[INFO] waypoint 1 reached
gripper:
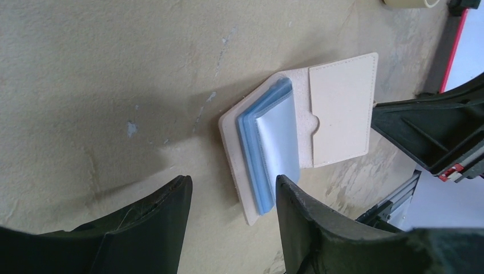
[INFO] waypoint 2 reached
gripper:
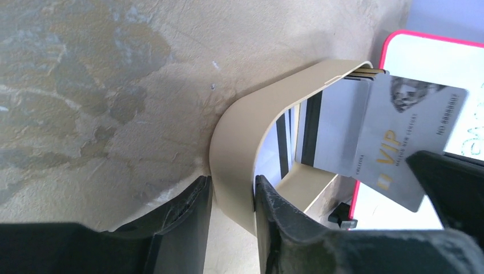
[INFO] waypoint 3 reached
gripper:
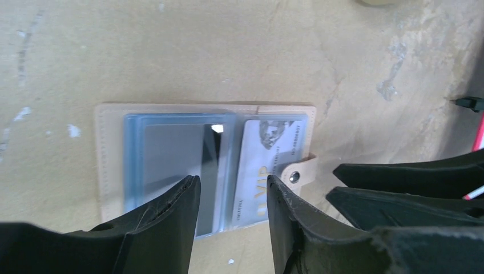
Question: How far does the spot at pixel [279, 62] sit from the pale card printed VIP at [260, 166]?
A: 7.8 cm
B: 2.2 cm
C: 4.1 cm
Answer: A

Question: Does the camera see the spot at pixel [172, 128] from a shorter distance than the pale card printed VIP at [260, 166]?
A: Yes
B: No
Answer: A

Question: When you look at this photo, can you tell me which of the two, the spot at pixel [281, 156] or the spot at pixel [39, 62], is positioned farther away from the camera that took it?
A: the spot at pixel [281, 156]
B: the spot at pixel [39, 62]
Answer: A

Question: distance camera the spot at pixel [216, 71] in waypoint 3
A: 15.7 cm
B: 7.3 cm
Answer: A

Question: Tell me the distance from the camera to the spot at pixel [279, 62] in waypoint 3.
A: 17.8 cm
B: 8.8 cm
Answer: A

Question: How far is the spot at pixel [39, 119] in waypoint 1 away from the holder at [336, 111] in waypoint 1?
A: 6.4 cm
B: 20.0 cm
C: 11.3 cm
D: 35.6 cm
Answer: B

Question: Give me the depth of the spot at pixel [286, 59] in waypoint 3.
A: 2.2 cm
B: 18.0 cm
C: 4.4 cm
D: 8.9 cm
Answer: B

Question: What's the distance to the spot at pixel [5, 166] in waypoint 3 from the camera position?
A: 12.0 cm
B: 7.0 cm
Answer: A

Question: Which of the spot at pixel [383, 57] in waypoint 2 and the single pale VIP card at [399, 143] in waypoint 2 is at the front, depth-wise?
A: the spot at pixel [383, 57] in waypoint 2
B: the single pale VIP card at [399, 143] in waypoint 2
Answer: B

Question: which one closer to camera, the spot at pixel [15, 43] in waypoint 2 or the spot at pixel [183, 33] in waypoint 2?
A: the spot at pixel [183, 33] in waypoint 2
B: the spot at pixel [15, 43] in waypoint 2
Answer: B

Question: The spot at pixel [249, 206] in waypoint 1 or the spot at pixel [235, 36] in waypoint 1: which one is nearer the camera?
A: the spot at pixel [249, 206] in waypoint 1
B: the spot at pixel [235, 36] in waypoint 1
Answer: B

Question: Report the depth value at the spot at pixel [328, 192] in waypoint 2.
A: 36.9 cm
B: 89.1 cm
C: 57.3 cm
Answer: A

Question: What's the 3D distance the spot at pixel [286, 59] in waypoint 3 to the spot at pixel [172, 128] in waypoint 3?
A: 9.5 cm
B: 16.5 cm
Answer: A

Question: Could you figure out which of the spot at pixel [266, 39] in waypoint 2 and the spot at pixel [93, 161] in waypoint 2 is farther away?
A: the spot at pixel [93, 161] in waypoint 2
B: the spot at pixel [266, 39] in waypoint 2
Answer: B

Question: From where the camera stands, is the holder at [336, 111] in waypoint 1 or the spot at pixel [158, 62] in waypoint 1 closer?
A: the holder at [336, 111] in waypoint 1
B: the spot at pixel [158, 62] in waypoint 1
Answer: B

